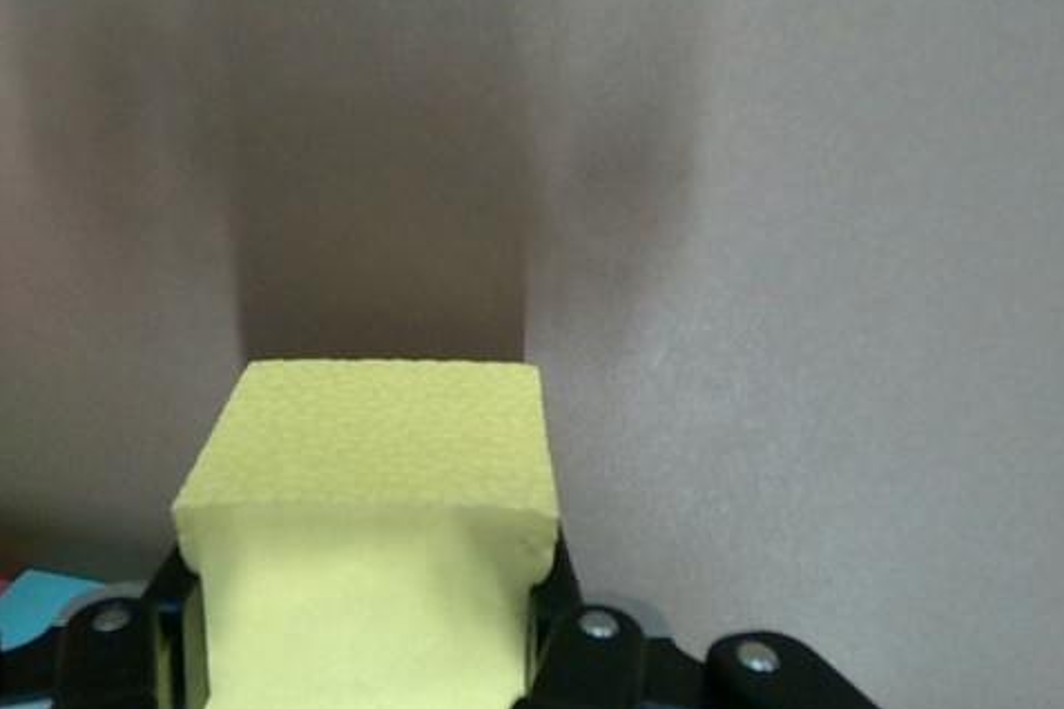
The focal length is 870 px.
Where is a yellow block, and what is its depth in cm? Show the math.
Pixel: (369, 509)
Edge pixels: (195, 568), (547, 568)
Apparent span = 547 - 195 = 352 px
True span ≈ 5.3 cm
Distance from the camera = focal length · true span / apparent span = 870 · 5.3 / 352 = 13.1 cm
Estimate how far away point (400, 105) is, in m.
0.184
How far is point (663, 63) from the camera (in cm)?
17.4
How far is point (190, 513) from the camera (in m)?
0.127
